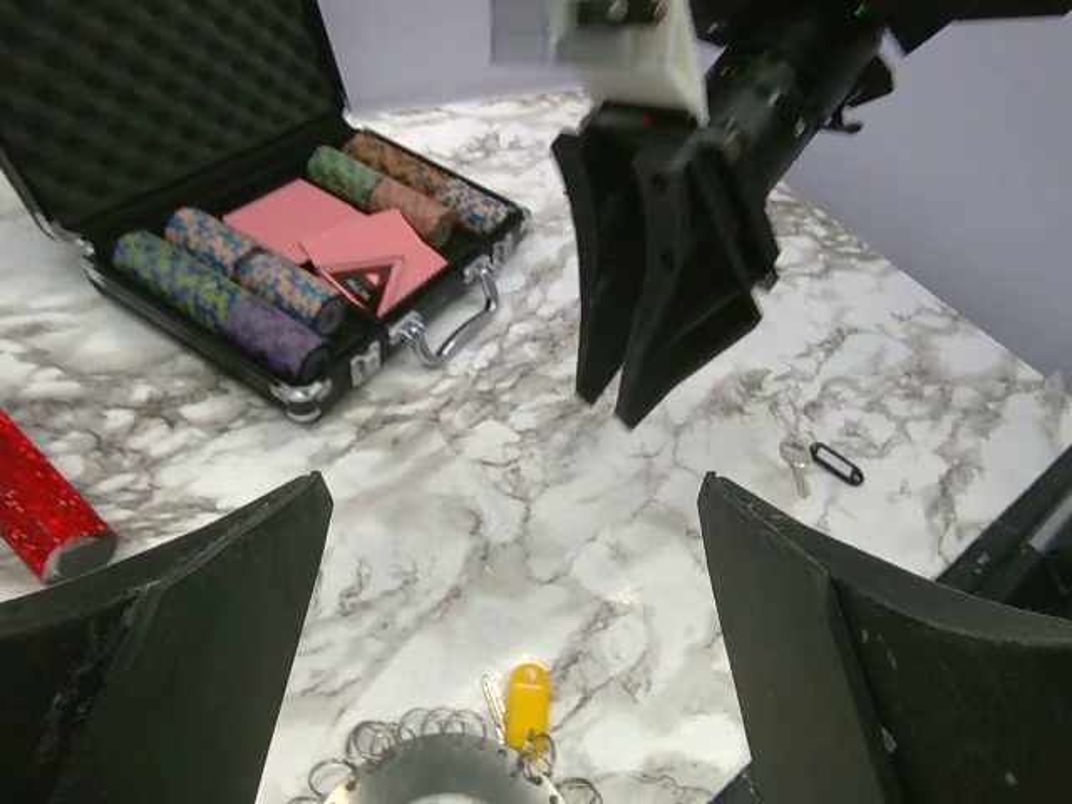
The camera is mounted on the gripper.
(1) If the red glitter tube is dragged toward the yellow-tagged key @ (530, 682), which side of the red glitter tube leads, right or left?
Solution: right
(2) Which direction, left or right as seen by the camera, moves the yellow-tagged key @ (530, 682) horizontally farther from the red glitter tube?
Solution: right
